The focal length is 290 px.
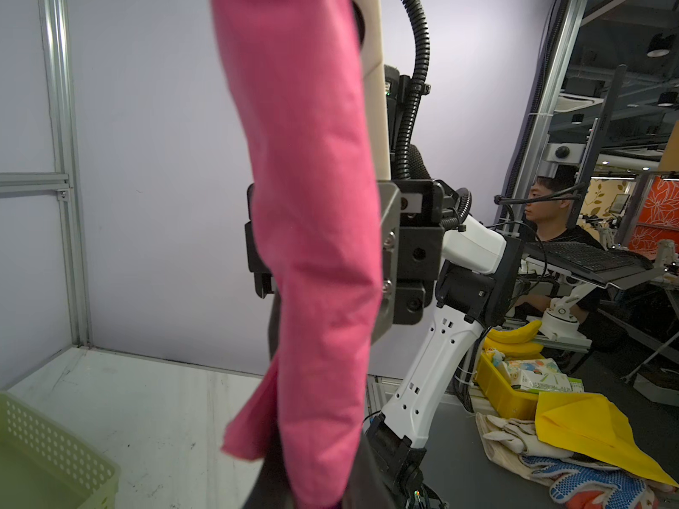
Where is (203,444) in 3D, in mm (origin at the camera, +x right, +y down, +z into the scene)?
(-253, 330, 517)

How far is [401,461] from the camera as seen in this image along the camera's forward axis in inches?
16.18

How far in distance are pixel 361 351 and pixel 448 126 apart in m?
0.667

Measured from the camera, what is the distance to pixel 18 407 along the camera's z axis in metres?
0.423

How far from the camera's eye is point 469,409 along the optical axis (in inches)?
29.01

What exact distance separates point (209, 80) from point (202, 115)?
0.067m

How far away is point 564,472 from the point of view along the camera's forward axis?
57.2cm

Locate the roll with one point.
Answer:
(318, 264)

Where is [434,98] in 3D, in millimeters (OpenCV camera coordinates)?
(196, -305, 610)

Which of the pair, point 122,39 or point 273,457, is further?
point 122,39

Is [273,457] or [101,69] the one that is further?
[101,69]

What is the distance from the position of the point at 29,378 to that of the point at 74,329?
6.08 inches

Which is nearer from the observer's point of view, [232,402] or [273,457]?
[273,457]

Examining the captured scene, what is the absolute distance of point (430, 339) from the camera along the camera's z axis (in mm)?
449

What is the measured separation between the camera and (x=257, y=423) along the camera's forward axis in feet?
0.224

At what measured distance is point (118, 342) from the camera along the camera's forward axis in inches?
28.78

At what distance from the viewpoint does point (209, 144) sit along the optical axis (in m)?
0.613
